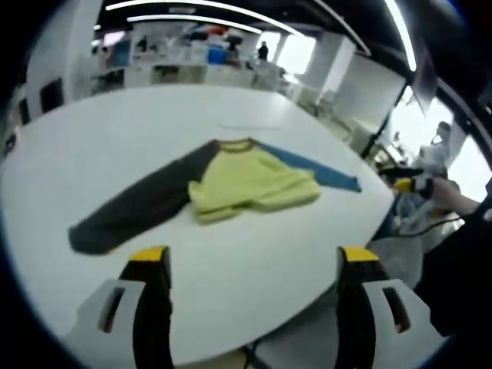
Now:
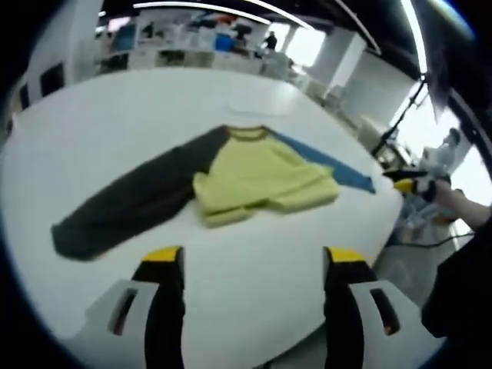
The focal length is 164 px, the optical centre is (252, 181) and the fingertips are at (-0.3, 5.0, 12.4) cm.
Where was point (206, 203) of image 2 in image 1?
[199, 205]
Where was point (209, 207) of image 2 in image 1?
[200, 208]
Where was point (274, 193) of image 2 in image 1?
[257, 195]
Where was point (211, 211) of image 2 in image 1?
[202, 211]
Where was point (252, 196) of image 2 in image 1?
[238, 198]
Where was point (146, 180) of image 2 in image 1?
[149, 188]
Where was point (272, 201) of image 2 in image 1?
[255, 202]
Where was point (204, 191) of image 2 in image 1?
[198, 196]
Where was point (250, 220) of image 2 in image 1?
[237, 218]
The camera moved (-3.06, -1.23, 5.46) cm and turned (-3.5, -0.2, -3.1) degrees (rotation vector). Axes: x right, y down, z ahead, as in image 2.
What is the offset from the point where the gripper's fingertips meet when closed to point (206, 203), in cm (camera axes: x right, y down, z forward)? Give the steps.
Same point in image 1: (199, 205)
Lens distortion: small
Corrected for the turn = (199, 205) rotated by (3.5, 0.2, 3.1) degrees = (199, 192)
Parallax in y = 192 − 203 = -11 px
Pixels from centre = 192 − 181 = 11 px
Depth = (focal length × move down − pixels from centre × move ahead) / parallax = (164 × (-1.23) − 11 × 5.46) / (-11) = (-201.72 − 60.06) / (-11) = -261.78 / (-11) = 23.8 cm
Right of the camera ≈ -6.8 cm
Down from the camera ≈ 3.4 cm
Offset = (right, down, depth) − fingertips = (-6.8, 3.4, 23.8) − (-0.3, 5.0, 12.4) = (-6.5, -1.6, 11.4) cm
Between the fingers? no
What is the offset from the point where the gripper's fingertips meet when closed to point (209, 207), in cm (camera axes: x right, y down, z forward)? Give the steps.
Same point in image 1: (200, 208)
Lens distortion: small
Corrected for the turn = (200, 208) rotated by (3.5, 0.2, 3.1) degrees = (200, 195)
Parallax in y = 195 − 207 = -12 px
Pixels from centre = 195 − 181 = 14 px
Depth = (focal length × move down − pixels from centre × move ahead) / parallax = (164 × (-1.23) − 14 × 5.46) / (-12) = (-201.72 − 76.44) / (-12) = -278.16 / (-12) = 23.2 cm
Right of the camera ≈ -6.3 cm
Down from the camera ≈ 3.9 cm
Offset = (right, down, depth) − fingertips = (-6.3, 3.9, 23.2) − (-0.3, 5.0, 12.4) = (-6.0, -1.1, 10.8) cm
Between the fingers? no
